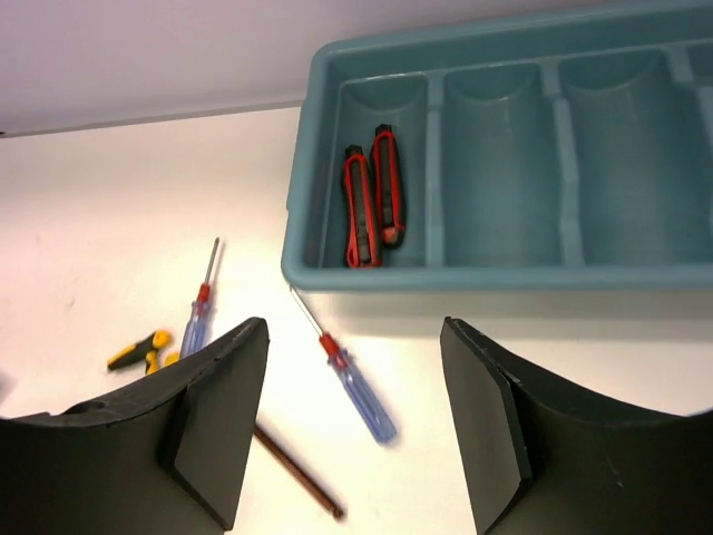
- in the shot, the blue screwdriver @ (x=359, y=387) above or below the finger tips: below
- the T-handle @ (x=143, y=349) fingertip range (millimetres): 425
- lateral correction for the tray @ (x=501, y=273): right
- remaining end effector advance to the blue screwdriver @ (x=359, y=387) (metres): 0.105
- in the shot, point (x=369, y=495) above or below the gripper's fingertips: below
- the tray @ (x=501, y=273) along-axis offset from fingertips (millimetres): 143
